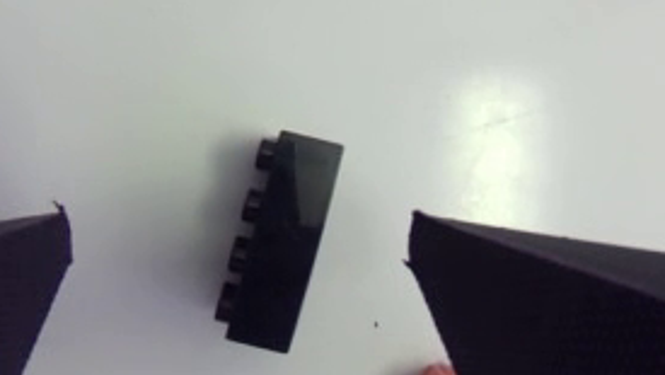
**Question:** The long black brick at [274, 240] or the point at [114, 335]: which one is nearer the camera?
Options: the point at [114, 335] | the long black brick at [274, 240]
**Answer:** the long black brick at [274, 240]

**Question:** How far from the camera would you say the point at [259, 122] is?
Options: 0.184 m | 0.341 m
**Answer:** 0.184 m

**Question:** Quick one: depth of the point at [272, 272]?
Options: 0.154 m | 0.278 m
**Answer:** 0.154 m

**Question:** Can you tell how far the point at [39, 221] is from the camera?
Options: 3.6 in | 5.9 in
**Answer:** 3.6 in

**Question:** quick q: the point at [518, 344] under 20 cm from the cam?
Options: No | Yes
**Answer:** Yes

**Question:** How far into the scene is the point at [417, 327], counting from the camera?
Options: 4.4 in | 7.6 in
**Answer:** 7.6 in

